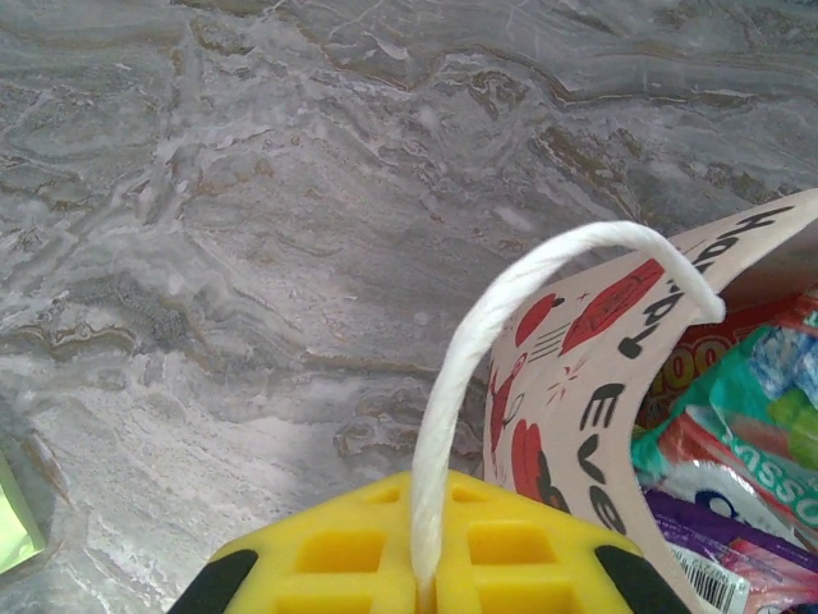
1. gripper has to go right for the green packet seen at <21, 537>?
Nope.
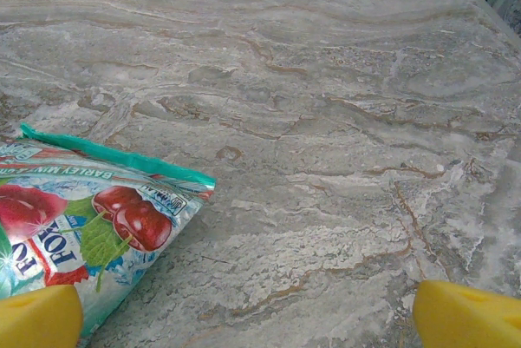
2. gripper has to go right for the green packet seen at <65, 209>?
Nope.
